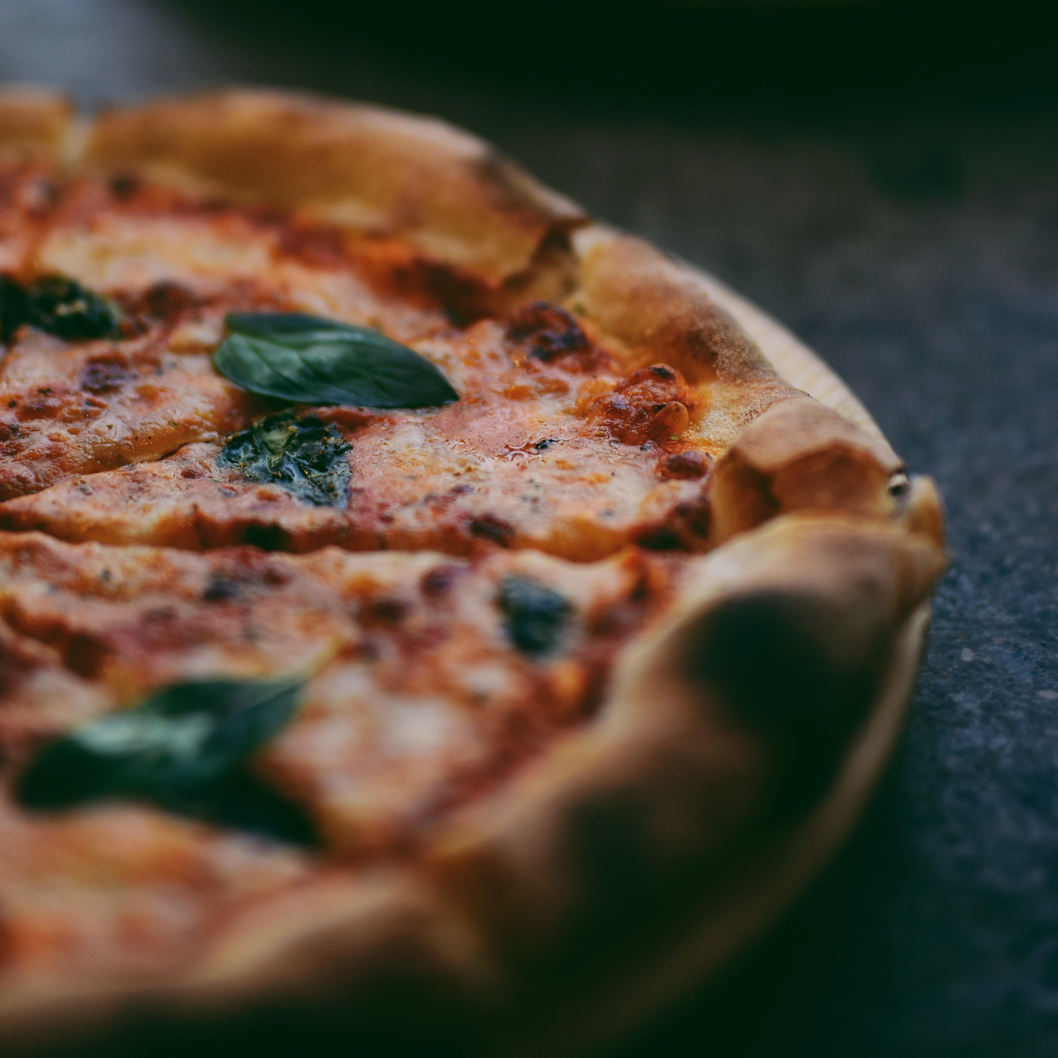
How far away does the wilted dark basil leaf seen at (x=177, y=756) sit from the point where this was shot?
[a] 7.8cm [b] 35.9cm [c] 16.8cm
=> b
